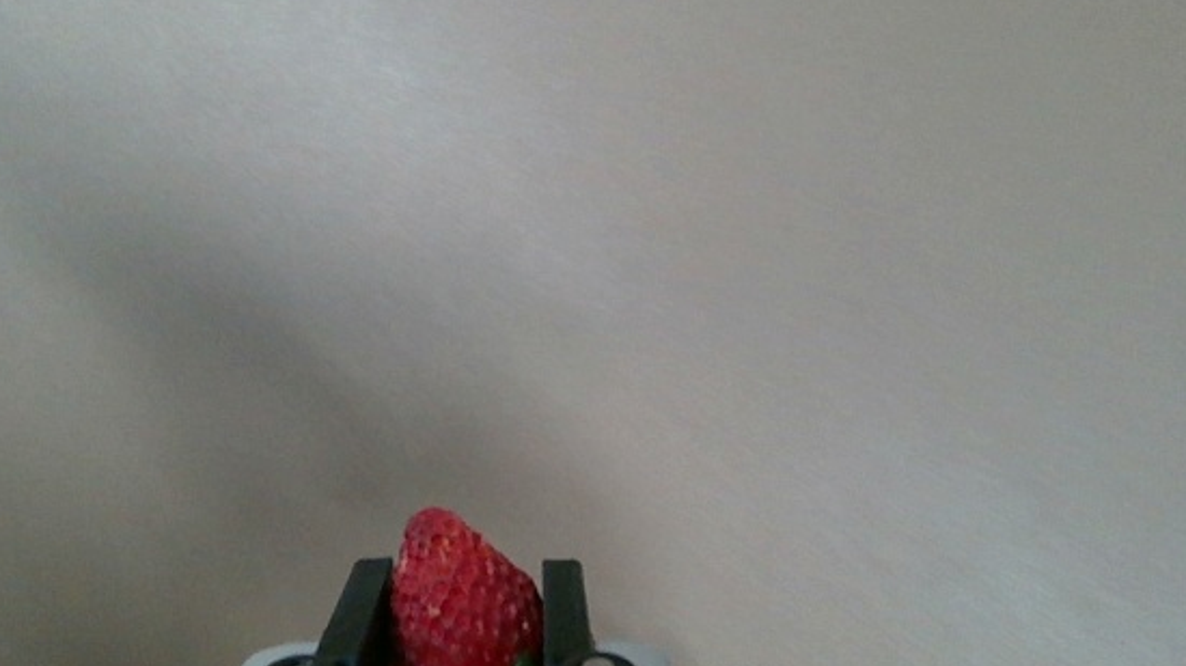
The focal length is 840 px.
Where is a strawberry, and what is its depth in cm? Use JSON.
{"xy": [464, 611], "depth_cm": 13.6}
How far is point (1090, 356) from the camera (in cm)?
21.0
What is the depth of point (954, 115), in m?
0.226
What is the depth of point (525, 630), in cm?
13.8
